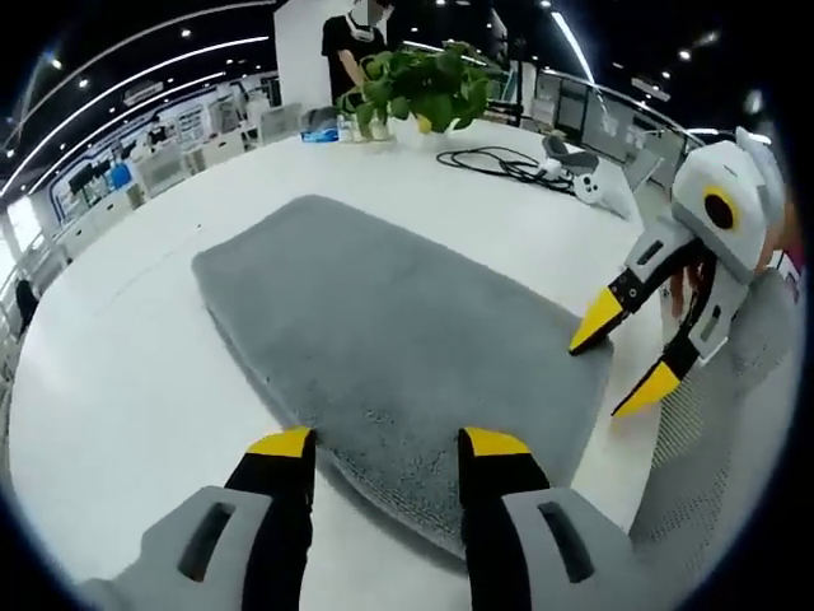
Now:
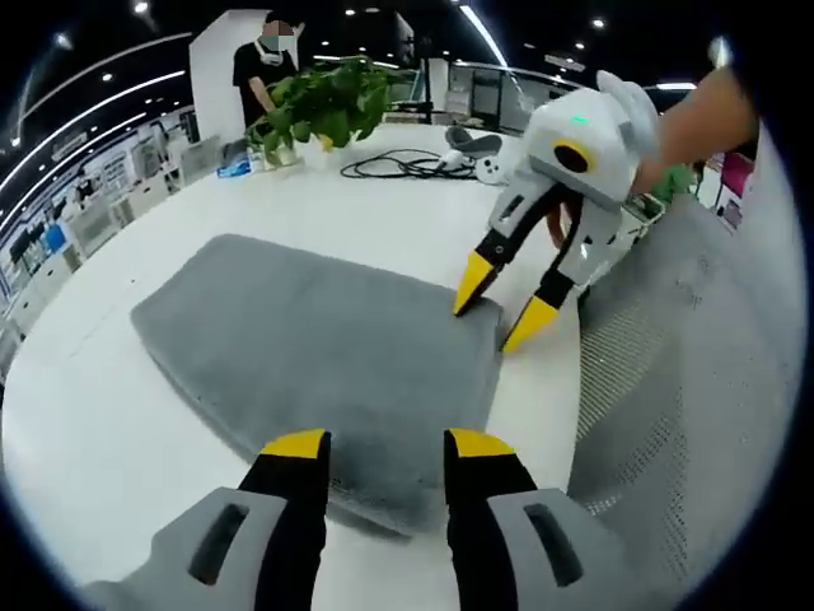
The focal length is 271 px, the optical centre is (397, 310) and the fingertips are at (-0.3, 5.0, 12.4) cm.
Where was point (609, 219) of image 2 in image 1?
[738, 291]
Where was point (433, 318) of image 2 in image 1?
[546, 341]
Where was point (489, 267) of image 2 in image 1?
[618, 309]
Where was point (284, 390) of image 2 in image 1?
[368, 379]
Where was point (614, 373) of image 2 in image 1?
[675, 429]
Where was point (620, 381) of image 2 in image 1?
[677, 438]
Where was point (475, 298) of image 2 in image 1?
[597, 338]
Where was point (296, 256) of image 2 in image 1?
[396, 234]
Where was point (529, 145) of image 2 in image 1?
[680, 187]
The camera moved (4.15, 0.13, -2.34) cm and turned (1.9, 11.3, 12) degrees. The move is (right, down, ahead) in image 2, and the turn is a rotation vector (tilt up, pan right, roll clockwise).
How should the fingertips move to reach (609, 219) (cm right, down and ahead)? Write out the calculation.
Same point in image 1: (738, 291)
Lens distortion: too large to triangulate
Estimated depth ≈ 13.4 cm
Right of the camera ≈ 14.5 cm
Down from the camera ≈ -6.2 cm
From the fingertips = (right, down, depth) - fingertips = (14.5, -6.2, 13.4) - (-0.3, 5.0, 12.4) = (14.8, -11.2, 1.0) cm
Would closing now pinch that exact spot? no
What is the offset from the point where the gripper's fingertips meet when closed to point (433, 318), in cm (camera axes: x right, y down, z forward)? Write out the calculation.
Same point in image 1: (546, 341)
Lens distortion: too large to triangulate
Estimated depth ≈ 20.7 cm
Right of the camera = (x - centre x) * depth / focal length = (433 - 397) * 20.7 / 271 = 2.7 cm
Down from the camera = (y - centre y) * depth / focal length = (318 - 310) * 20.7 / 271 = 0.6 cm
From the fingertips = (right, down, depth) - fingertips = (2.7, 0.6, 20.7) - (-0.3, 5.0, 12.4) = (3.0, -4.4, 8.3) cm
Would closing now pinch that exact spot? no
